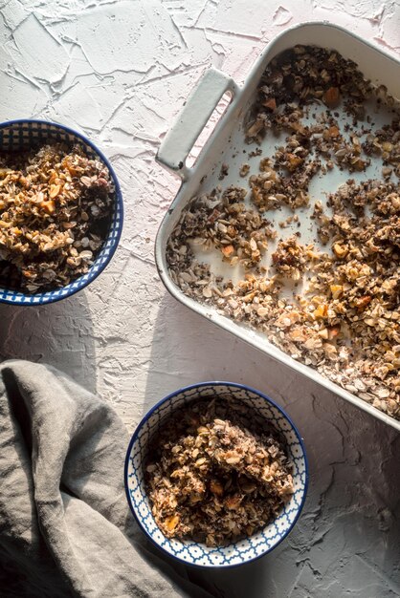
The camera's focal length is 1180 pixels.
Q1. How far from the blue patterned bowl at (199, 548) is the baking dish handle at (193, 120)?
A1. 292 mm

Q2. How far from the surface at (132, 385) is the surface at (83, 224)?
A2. 126 mm

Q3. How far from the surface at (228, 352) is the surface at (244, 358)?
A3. 13 mm

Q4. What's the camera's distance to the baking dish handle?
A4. 797 mm

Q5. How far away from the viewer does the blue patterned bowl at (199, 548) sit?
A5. 812 mm

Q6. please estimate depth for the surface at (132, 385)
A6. 867 mm

